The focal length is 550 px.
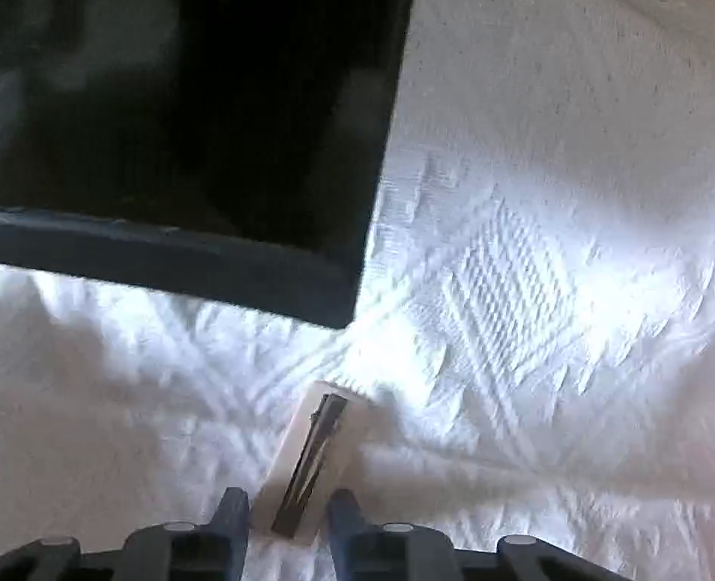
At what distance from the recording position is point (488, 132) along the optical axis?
13.7cm

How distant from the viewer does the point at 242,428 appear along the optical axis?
0.141 m

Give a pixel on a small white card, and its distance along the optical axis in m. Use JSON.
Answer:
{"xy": [311, 456], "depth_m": 0.138}

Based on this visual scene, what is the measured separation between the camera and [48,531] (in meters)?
0.121

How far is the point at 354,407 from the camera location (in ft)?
0.463

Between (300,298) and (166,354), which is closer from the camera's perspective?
(300,298)

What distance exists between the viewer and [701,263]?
14.1 cm

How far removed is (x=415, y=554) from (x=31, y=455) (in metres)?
0.107

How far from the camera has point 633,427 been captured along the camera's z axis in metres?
0.150

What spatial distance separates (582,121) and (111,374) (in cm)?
14.2

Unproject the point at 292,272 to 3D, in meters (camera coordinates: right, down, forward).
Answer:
(-0.008, -0.002, 0.072)

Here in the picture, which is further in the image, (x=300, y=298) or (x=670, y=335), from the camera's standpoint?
(x=670, y=335)

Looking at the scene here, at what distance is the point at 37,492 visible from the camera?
4.86 inches

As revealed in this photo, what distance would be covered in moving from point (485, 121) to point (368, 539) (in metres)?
0.102

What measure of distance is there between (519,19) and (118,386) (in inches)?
5.52

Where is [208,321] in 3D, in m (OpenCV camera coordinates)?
(-0.039, 0.008, 0.143)

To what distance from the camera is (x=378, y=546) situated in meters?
0.090
